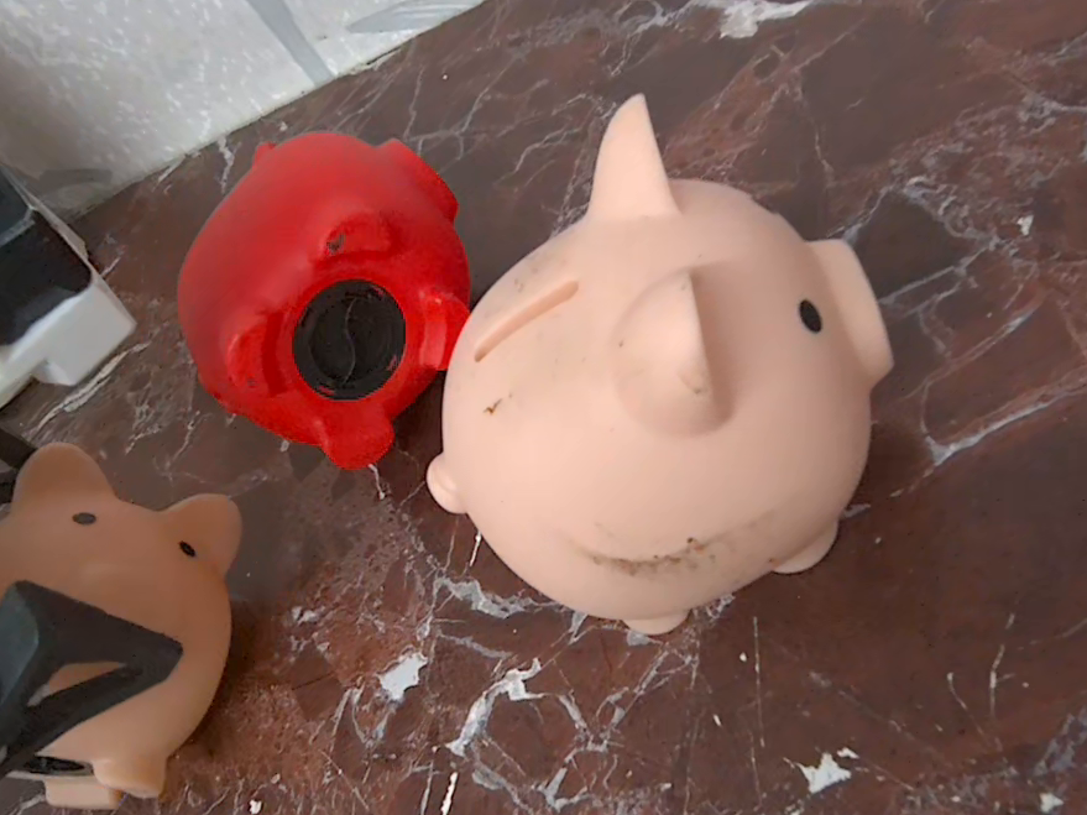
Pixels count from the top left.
1. After swapping the red piggy bank at (304, 244) with the bigger peach piggy bank at (637, 400), is the bigger peach piggy bank at (637, 400) on the right or left side of the red piggy bank at (304, 244), as seen by the camera?
A. right
B. left
B
2. If the red piggy bank at (304, 244) were knocked directly away from the bigger peach piggy bank at (637, 400), would it slide toward the right or left edge of the picture?
A. right
B. left
B
3. If a gripper can open just wide enough to grasp the black plug at (343, 339), can it open wide enough to grasp the bigger peach piggy bank at (637, 400)?
A. no
B. yes
A
4. Suppose a sound pulse were emitted from the camera. Which would it hit later, the red piggy bank at (304, 244) or the bigger peach piggy bank at (637, 400)?
A. the bigger peach piggy bank
B. the red piggy bank
B
